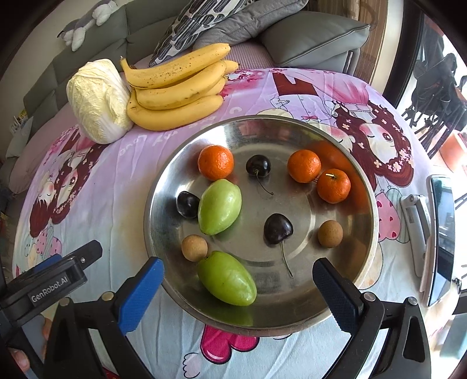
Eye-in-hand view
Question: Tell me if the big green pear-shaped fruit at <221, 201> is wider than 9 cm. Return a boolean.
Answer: False

